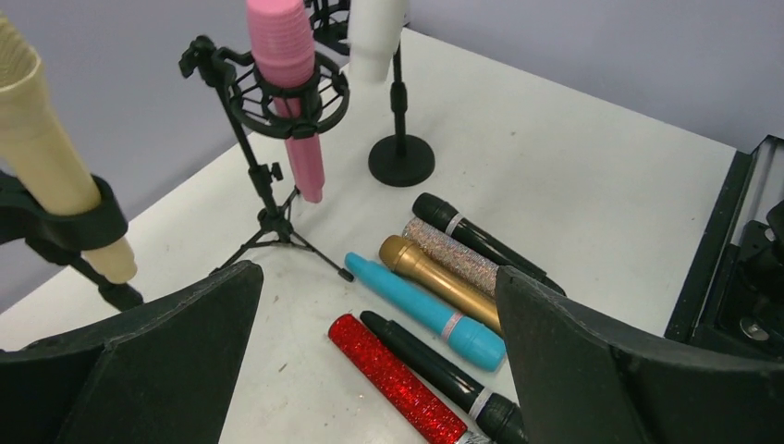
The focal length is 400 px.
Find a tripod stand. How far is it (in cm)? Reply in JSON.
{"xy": [205, 57], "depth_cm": 32.5}
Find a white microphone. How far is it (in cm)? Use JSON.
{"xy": [366, 25], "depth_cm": 23.2}
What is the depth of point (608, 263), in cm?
54.4
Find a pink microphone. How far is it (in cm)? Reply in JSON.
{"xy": [278, 22], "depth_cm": 26.2}
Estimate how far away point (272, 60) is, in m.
0.280
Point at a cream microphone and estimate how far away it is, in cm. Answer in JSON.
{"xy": [39, 154], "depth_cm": 23.0}
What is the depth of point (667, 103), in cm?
72.2
